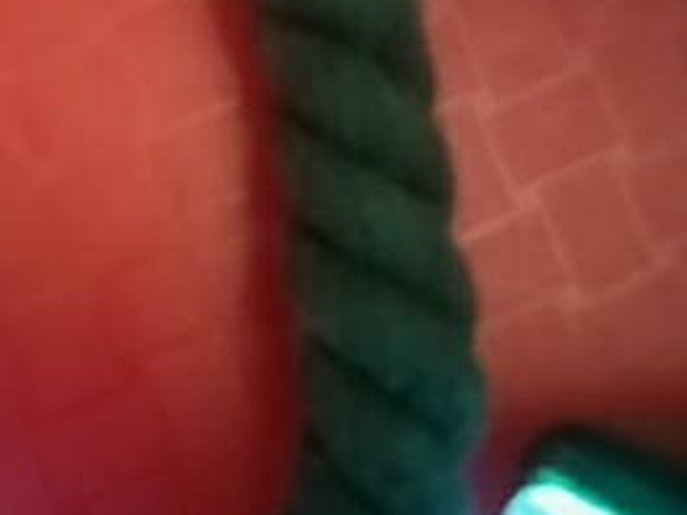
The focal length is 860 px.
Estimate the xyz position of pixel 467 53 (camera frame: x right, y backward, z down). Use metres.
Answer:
(0.009, -0.066, -0.015)

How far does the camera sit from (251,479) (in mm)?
63

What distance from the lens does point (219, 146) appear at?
6.3 cm

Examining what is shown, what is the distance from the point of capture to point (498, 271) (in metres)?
0.066

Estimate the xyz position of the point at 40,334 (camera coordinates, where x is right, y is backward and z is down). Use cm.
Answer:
(-2.2, -6.1, 0.6)

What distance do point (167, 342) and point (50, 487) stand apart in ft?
0.046

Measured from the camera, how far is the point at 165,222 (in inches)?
2.46

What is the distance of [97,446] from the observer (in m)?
0.062

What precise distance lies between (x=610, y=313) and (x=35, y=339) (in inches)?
1.69

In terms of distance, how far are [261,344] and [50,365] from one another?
1.6 centimetres

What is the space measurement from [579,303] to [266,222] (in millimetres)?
24

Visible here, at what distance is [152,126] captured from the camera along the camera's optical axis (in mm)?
62

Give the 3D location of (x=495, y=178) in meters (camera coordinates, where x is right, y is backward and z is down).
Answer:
(0.011, -0.067, -0.006)

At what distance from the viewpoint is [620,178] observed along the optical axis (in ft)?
0.224

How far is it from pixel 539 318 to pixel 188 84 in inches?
1.24

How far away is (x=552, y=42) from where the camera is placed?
0.067 m

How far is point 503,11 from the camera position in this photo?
0.067 metres
